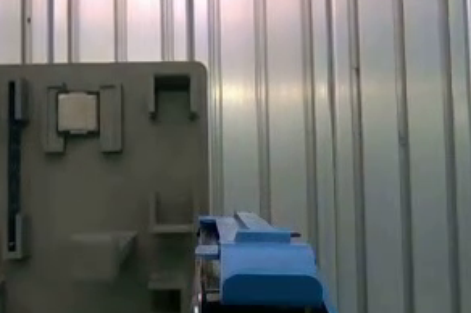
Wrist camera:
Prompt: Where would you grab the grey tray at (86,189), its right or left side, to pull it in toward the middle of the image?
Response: Right.

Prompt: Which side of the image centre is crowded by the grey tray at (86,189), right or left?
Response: Left.

